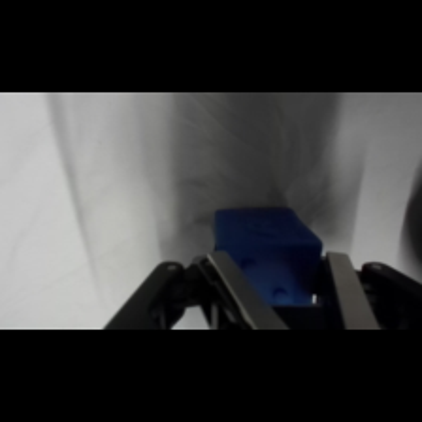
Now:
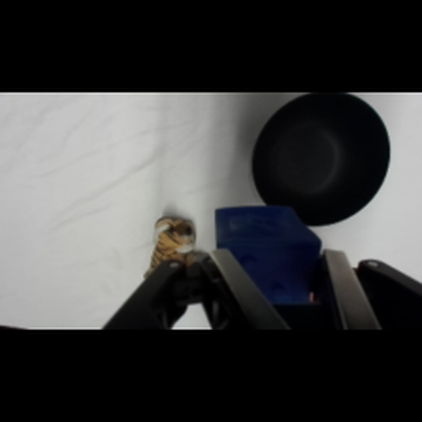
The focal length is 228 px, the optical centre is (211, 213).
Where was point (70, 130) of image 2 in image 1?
[14, 244]
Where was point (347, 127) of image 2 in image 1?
out of view
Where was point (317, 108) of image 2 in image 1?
out of view
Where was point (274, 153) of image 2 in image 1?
out of view
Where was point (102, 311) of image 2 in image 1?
out of view
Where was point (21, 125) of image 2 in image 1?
out of view
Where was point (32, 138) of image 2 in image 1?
out of view
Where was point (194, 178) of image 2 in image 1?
hidden
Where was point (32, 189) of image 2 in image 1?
out of view
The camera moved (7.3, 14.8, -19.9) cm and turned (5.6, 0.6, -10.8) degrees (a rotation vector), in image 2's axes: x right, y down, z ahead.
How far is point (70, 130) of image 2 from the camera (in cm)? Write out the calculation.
In image 1: (14, 244)
Lens distortion: small
Corrected for the turn = (14, 244) rotated by (-5.6, -0.6, 10.8) degrees = (3, 229)
Disparity in y = 229 - 130 = 99 px
Pixels from centre = 229 - 213 = 16 px
Depth = (focal length * move down - pixels from centre * move ahead) / disparity = (228 * 14.8 - 16 * (-19.9)) / 99 = (3374.4 - (-318.4)) / 99 = 3692.8 / 99 = 37.3 cm
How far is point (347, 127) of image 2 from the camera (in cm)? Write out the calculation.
In image 1: out of view, so can't triangulate
Depth ≈ 32.9 cm
